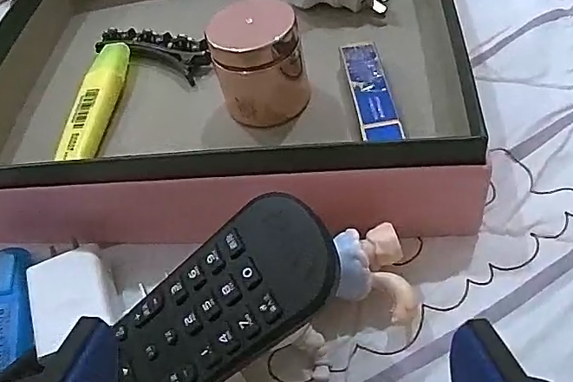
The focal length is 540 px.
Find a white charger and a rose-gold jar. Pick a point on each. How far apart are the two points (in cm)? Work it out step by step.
White charger: at (65, 288), depth ≈ 22.2 cm
Rose-gold jar: at (259, 67), depth ≈ 24.9 cm
Difference across the image ≈ 13.3 cm
Depth difference = 24.9 − 22.2 = 2.7 cm
Straight-line distance = √(difference across the image² + depth difference²) = √(13.3² + 2.7²) = 13.6 cm
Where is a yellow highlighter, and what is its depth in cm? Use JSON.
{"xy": [95, 107], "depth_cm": 29.7}
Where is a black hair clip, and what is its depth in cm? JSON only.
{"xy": [161, 46], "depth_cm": 32.6}
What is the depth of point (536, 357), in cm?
18.4
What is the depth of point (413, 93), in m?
0.28
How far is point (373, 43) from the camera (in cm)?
31.0
